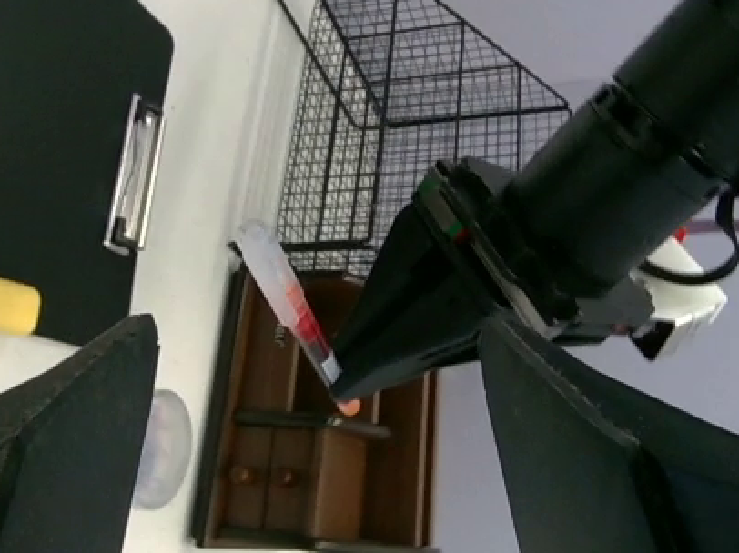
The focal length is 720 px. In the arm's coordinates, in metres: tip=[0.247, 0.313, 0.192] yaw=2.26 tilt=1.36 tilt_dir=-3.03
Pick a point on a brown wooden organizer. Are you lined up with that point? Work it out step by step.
Brown wooden organizer: at (297, 475)
Where the gripper would land if lowered straight down: left of the image
Offset right in the image ≈ 0.308 m
Offset up in the image ≈ -0.110 m
Image right, in the arm's axes = (cos(yaw), sin(yaw)) = (cos(2.26), sin(2.26)) = (-0.636, 0.772)
Image up, in the arm's axes = (-sin(yaw), cos(yaw)) = (-0.772, -0.636)
Move = offset right * image right + offset up * image up = 0.308 * (-0.636, 0.772) + (-0.110) * (-0.772, -0.636) = (-0.111, 0.308) m
New position = tip + move = (0.247, 0.313) + (-0.111, 0.308) = (0.136, 0.621) m
Length of the move = sqrt((-0.111)^2 + 0.308^2) = 0.327 m
Lined up (within 0.02 m)? 0.327 >= 0.02, so no
